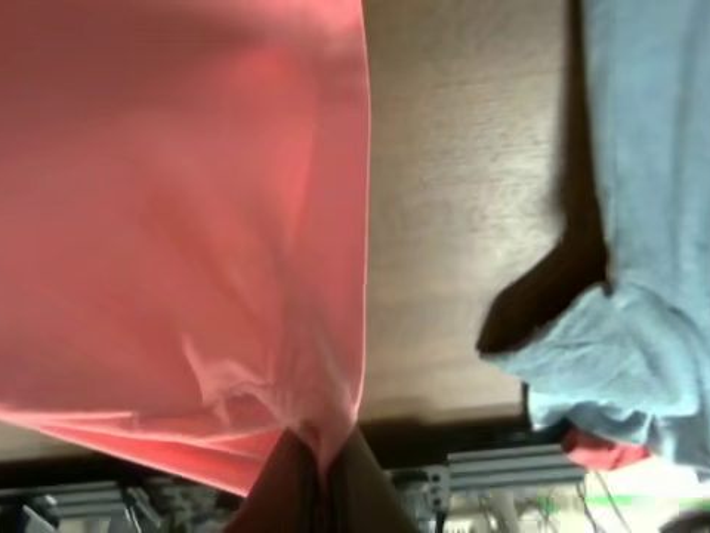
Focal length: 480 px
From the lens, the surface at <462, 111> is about 7.9 inches away.
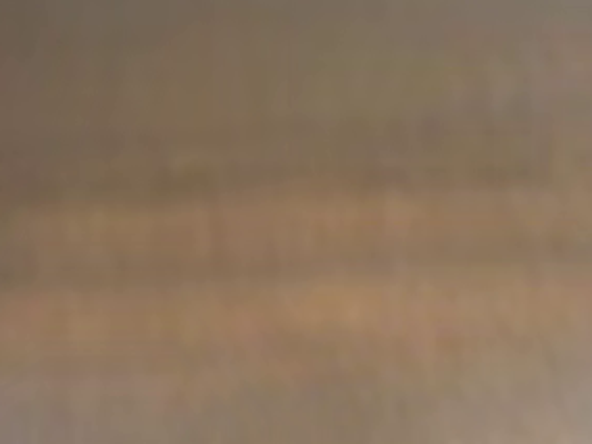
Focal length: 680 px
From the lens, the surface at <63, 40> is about 15.9 inches away.
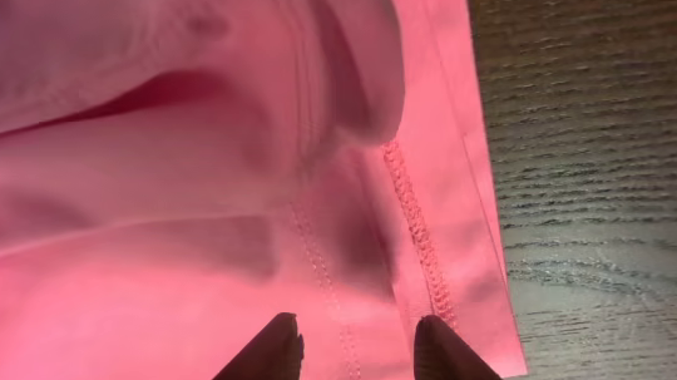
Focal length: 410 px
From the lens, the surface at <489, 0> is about 3.3 inches away.
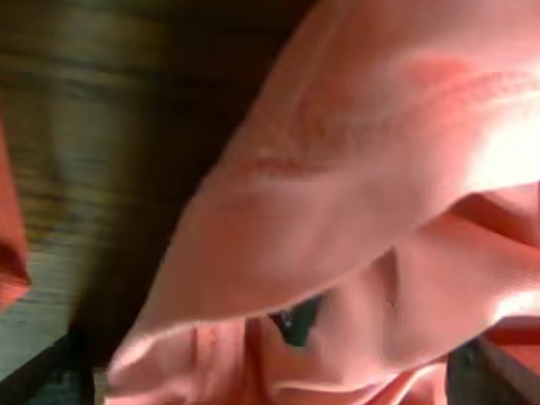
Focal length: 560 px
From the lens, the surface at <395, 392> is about 4.1 inches away.
